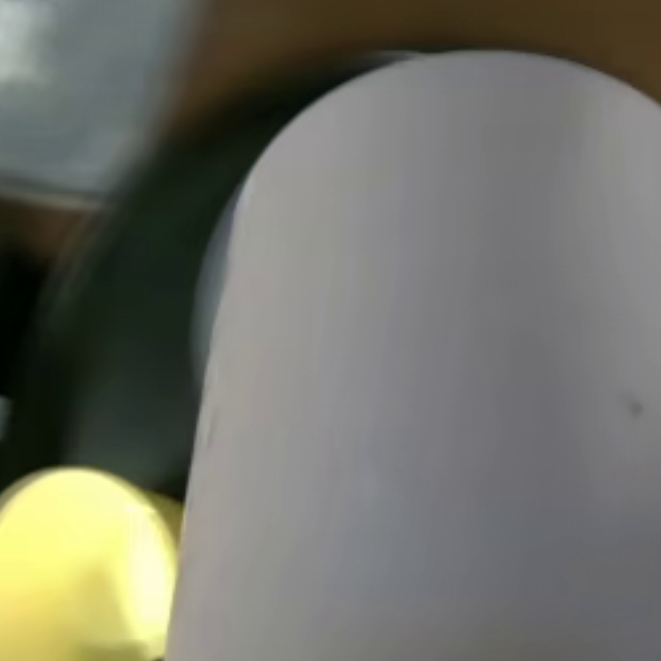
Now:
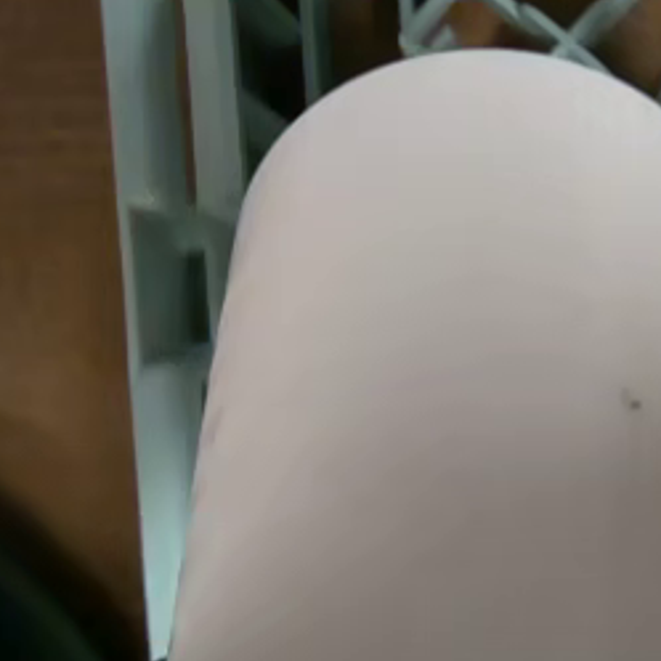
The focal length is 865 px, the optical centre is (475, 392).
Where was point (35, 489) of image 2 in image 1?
out of view
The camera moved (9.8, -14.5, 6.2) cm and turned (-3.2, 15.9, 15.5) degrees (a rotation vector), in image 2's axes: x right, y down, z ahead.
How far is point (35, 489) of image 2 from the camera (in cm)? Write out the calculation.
Match in image 1: out of view, so can't triangulate
Estimated depth ≈ 27.2 cm
